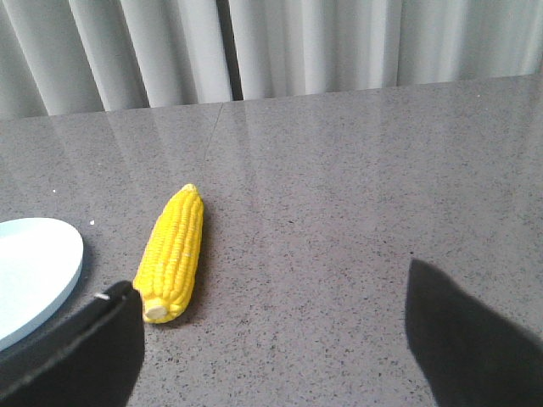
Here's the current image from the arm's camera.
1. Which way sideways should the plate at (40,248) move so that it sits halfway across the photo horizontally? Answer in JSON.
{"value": "right"}
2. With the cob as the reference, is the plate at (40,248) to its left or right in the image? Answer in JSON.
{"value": "left"}
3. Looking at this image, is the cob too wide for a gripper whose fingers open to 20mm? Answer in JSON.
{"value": true}
